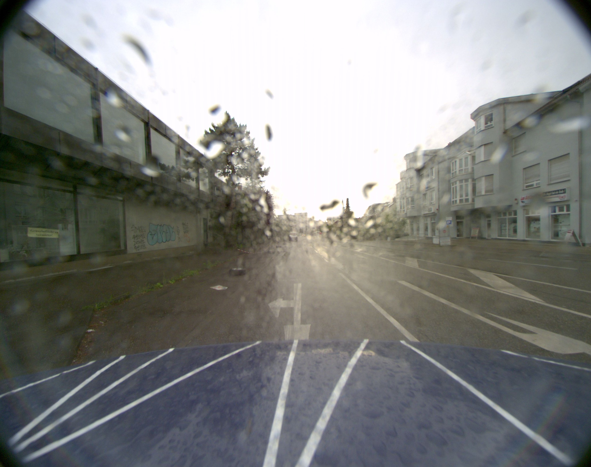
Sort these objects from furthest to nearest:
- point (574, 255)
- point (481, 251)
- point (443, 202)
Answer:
1. point (443, 202)
2. point (481, 251)
3. point (574, 255)

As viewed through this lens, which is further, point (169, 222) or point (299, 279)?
point (169, 222)

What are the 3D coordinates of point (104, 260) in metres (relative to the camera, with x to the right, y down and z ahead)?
(-8.21, 1.06, 8.84)

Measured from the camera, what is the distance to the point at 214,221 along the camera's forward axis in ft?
65.2

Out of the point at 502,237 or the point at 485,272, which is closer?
the point at 485,272

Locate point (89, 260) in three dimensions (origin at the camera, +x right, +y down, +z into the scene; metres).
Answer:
(-8.22, 0.96, 8.25)

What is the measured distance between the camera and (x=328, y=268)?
9688 millimetres

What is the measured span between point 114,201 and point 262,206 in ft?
67.9

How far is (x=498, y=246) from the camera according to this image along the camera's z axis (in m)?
15.6

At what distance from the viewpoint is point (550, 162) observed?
1446 centimetres

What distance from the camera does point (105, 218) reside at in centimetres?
1082

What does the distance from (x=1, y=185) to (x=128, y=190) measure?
3.40 metres

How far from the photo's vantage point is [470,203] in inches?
805

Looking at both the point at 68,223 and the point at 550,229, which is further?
the point at 550,229

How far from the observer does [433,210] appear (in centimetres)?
2503

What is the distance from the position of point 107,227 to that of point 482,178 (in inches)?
1114

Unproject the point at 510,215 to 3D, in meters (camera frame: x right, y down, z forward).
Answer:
(18.78, -1.78, 18.26)

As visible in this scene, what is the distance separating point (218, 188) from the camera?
21631mm

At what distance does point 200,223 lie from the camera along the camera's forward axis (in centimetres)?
1734

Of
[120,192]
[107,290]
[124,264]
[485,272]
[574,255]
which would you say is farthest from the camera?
[574,255]

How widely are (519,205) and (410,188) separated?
1352cm

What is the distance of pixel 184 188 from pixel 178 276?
706cm

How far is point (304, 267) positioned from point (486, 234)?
2180 centimetres
